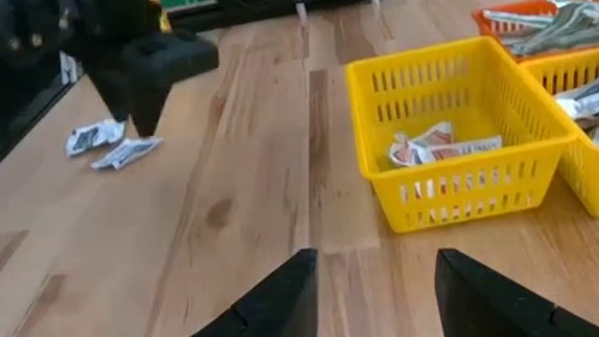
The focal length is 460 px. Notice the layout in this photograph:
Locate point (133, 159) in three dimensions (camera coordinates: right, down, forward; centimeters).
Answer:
(-14.7, -0.8, 42.7)

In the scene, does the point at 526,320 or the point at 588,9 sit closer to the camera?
the point at 526,320

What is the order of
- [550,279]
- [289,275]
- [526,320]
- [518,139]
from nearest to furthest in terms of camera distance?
[526,320] → [289,275] → [550,279] → [518,139]

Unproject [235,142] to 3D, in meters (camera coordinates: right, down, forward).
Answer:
(-0.055, -0.023, 0.415)

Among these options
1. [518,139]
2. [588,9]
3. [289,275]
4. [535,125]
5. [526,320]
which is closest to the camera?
[526,320]

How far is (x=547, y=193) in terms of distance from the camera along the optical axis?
0.275 metres

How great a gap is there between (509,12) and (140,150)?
35.0 cm

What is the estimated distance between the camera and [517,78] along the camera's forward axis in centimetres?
28.8

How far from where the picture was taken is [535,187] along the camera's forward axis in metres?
0.247

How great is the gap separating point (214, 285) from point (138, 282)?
0.053m

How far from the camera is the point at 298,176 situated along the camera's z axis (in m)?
0.351

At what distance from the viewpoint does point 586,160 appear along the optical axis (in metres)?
0.227

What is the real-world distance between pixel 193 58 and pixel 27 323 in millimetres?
192

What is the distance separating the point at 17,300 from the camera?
0.308 m

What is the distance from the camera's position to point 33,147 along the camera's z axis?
0.497 metres

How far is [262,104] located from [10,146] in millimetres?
274

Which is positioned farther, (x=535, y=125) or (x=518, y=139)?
(x=518, y=139)

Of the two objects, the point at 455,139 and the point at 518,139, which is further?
the point at 455,139

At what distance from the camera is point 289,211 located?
12.58 inches

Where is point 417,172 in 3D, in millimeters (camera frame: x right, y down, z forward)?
(62, 2, 238)

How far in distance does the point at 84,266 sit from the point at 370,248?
0.194 m

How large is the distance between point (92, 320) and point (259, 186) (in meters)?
0.141

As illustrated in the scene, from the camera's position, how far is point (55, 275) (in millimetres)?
320
